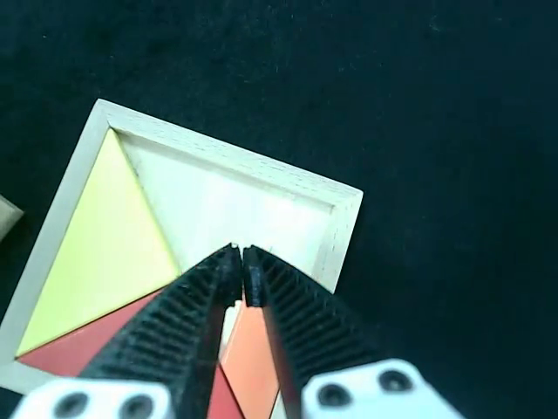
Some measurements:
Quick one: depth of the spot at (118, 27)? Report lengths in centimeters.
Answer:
18.7 cm.
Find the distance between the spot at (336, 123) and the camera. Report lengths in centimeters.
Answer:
18.7 cm.
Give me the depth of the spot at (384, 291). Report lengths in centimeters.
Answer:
17.7 cm.
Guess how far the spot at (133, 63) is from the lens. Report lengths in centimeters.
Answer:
18.5 cm.
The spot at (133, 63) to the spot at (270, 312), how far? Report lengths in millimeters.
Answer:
139 mm.
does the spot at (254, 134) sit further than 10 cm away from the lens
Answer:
Yes.
